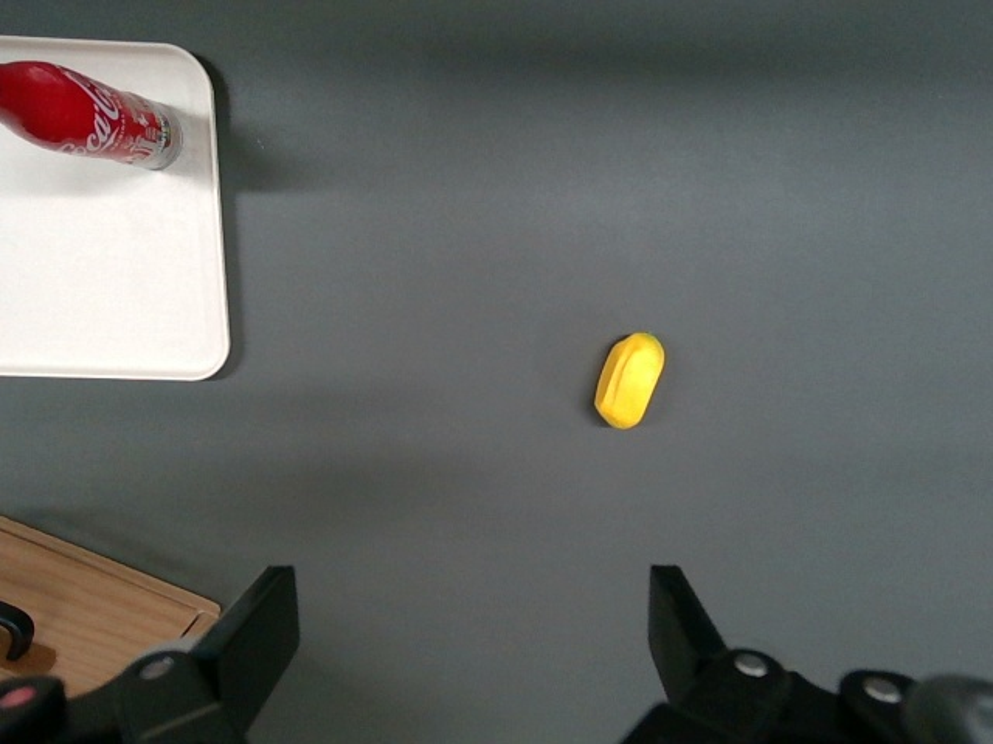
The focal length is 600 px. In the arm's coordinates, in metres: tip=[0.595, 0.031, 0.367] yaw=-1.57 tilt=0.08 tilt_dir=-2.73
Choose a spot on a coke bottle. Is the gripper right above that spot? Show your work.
Coke bottle: pixel (86, 113)
Spot straight below the gripper: (480, 347)
Gap right in the picture ≈ -0.238 m
Gap up in the picture ≈ 0.173 m
Picture right, in the arm's axes = (cos(yaw), sin(yaw)) = (cos(-1.57), sin(-1.57)) = (0.001, -1.000)
Picture up, in the arm's axes = (-sin(yaw), cos(yaw)) = (1.000, 0.001)
Move = gap right × picture right + gap up × picture up = -0.238 × (0.001, -1.000) + 0.173 × (1.000, 0.001) = (0.173, 0.238) m
Goal = tip + move = (0.595, 0.031) + (0.173, 0.238) = (0.768, 0.269) m
Distance to move = √(0.173² + 0.238²) = 0.294 m
Lined up (within 0.02 m)? 0.294 ≥ 0.02, so no
